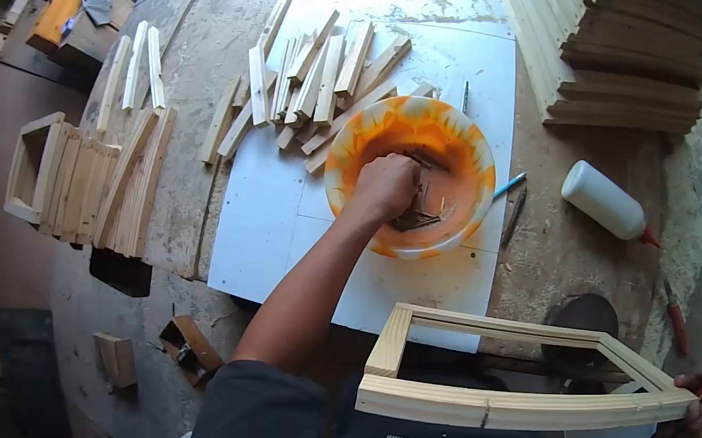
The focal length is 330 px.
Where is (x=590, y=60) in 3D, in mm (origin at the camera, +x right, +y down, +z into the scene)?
(373, -263, 376)

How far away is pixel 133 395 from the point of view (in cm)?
153.5

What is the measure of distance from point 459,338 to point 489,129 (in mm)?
341

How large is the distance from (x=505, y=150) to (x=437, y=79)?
17.4cm

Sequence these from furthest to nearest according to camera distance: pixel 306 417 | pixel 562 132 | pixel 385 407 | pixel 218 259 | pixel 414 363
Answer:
pixel 414 363
pixel 218 259
pixel 562 132
pixel 306 417
pixel 385 407

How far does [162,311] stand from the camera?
4.776 feet

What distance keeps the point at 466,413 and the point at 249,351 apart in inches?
8.42

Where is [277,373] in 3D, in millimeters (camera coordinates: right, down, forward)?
(-70, 143, 278)

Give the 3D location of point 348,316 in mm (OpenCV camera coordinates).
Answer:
(-4, 153, 502)

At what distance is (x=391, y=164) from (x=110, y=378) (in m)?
2.084

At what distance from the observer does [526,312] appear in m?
0.446

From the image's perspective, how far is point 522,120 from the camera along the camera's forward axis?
0.489 meters

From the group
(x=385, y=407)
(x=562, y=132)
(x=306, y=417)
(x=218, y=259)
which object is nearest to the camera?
(x=385, y=407)

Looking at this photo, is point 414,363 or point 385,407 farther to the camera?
point 414,363

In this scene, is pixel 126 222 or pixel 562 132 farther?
pixel 126 222

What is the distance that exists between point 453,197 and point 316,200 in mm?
224

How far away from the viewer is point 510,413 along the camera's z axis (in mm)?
188

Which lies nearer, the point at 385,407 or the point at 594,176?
the point at 385,407

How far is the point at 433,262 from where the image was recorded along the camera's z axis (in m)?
0.490

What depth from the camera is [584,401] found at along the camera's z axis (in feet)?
0.591

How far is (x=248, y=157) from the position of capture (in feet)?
1.919

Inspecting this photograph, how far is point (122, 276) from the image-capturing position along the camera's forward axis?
70.5cm

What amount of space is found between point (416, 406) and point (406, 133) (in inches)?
16.42
